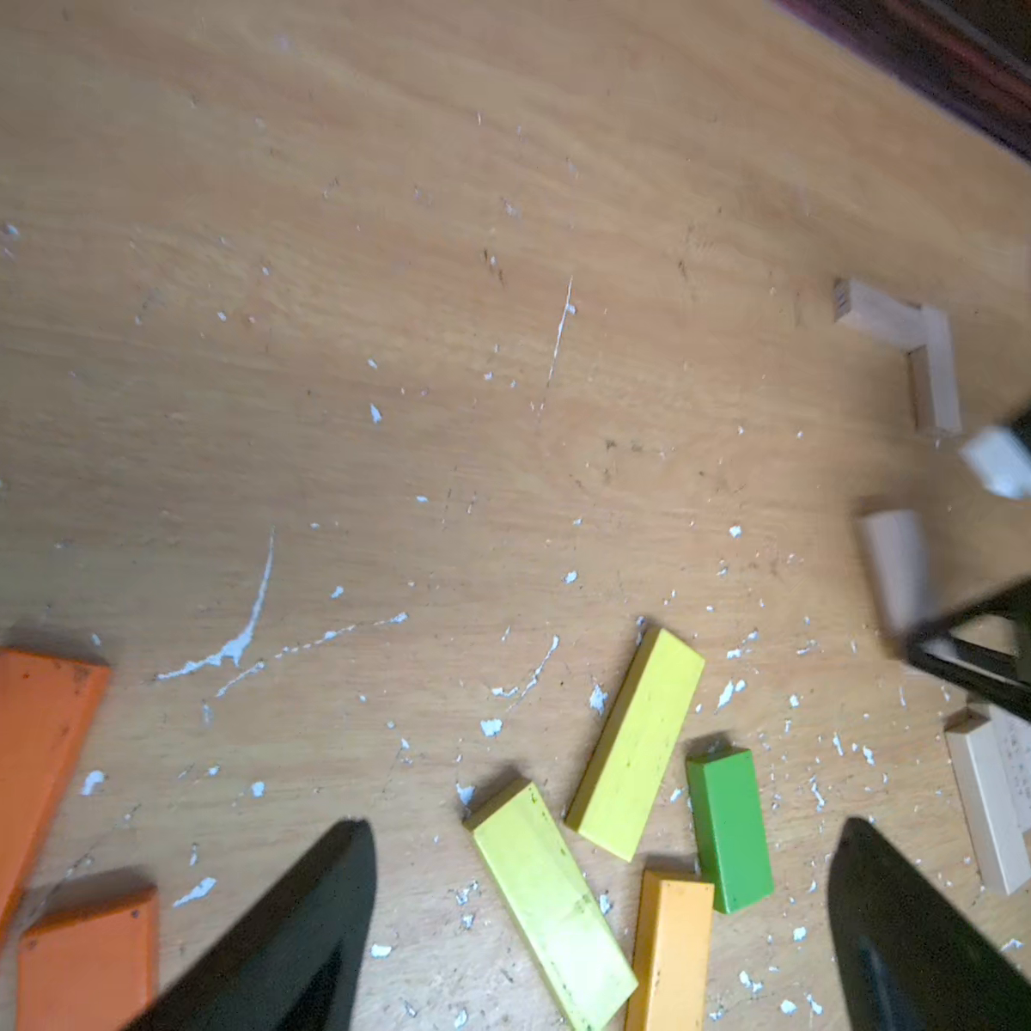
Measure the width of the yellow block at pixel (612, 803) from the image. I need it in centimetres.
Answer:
3.2 cm
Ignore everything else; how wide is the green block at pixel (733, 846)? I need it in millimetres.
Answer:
33 mm
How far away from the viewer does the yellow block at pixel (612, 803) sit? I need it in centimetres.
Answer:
24.3 cm
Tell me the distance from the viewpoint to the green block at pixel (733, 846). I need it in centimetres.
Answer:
26.3 cm
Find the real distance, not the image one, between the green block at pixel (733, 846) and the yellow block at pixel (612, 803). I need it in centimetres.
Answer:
6.6 cm
